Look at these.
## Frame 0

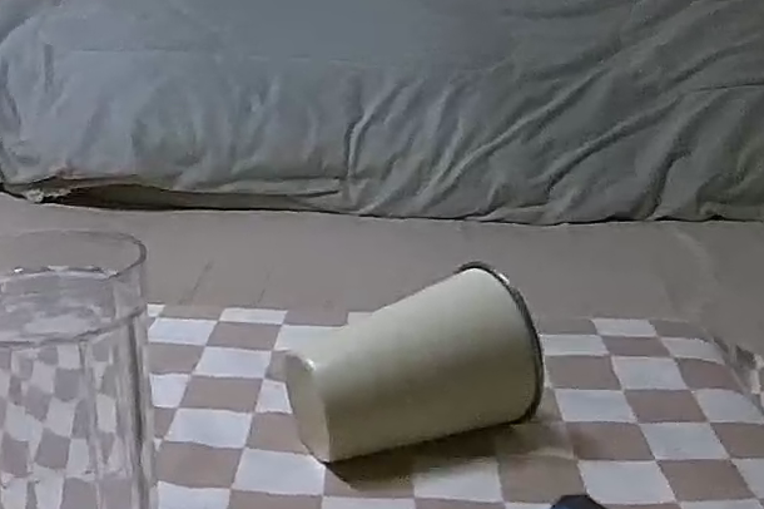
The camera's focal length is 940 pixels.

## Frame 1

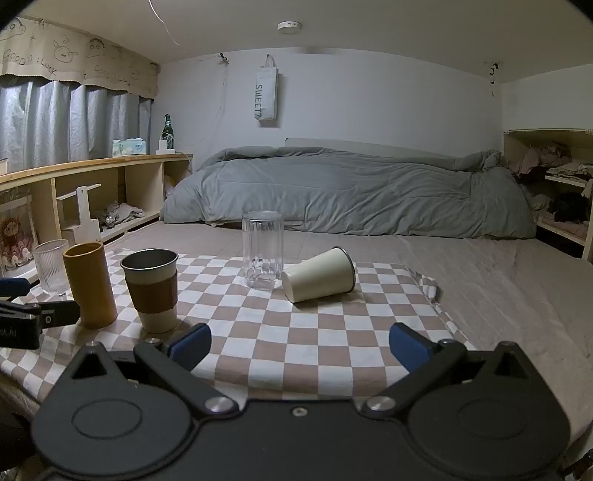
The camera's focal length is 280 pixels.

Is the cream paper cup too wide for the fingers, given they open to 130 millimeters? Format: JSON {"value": false}
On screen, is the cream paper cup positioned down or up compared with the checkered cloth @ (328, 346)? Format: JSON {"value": "up"}
